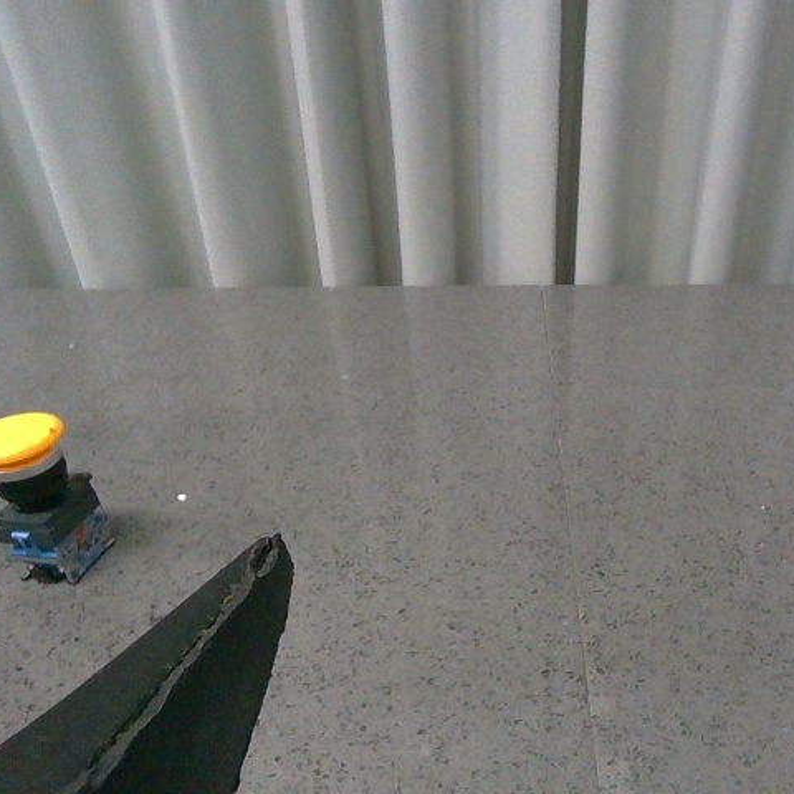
Q: In a straight line, how far is the yellow cap from the fingertips, in cm?
A: 28.3 centimeters.
